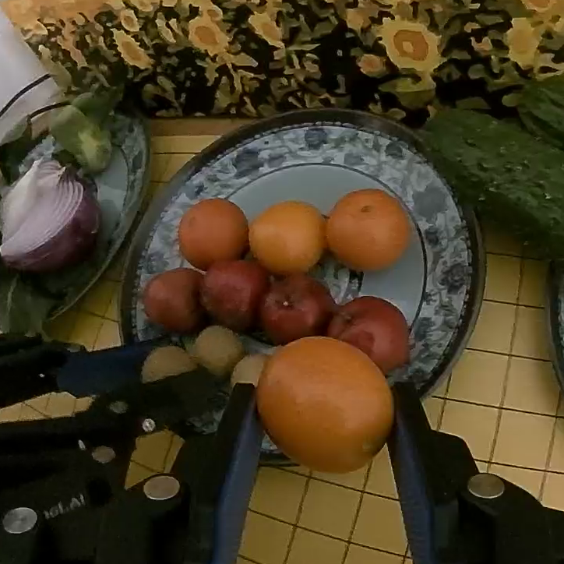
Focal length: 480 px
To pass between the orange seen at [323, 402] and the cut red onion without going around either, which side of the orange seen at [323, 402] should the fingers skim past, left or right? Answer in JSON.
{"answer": "left"}
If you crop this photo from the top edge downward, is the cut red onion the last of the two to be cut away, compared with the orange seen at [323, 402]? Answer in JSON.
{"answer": "no"}
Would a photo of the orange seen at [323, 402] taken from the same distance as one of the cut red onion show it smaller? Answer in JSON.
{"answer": "yes"}
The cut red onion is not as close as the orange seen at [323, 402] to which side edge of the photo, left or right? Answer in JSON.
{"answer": "right"}
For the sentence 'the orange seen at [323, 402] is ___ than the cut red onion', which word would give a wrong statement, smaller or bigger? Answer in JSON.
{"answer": "bigger"}
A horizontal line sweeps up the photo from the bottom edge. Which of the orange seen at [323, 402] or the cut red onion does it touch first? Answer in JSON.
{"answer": "the orange"}
